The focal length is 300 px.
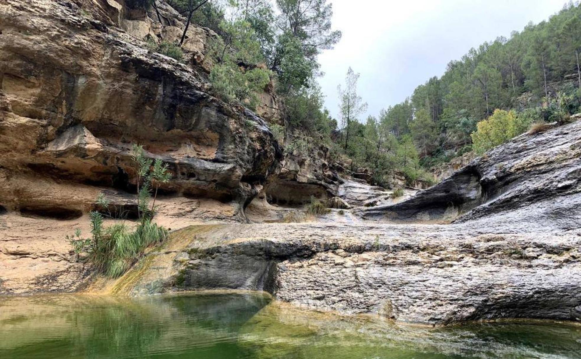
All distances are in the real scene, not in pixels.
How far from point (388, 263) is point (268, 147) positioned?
31.8 feet

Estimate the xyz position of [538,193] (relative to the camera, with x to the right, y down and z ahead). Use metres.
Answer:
(7.05, 0.41, 8.46)

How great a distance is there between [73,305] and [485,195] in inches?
537

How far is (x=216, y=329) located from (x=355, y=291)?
265cm

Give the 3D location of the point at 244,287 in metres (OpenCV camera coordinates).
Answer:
(-1.14, 2.69, 7.37)

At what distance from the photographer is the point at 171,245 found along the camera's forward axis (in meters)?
8.64

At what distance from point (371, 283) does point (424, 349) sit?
2262 millimetres

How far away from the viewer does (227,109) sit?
12727 millimetres

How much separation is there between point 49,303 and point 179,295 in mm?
2559

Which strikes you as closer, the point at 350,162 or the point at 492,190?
the point at 492,190

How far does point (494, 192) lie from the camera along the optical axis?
11.2 m

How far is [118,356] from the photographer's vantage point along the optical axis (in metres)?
3.02

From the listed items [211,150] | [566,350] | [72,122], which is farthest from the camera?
[211,150]

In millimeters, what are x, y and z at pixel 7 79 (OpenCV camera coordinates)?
(-8021, -2827, 8445)

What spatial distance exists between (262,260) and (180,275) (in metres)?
2.07

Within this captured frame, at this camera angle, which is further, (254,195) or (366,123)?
(366,123)

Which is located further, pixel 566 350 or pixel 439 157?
pixel 439 157

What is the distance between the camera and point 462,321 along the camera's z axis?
4391mm

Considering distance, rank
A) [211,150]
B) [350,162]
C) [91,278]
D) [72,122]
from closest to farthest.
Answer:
[91,278], [72,122], [211,150], [350,162]

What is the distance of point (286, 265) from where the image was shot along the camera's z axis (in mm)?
7062

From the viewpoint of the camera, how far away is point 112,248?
8.37 metres

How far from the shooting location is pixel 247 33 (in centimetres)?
1872

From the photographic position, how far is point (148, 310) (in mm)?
5434
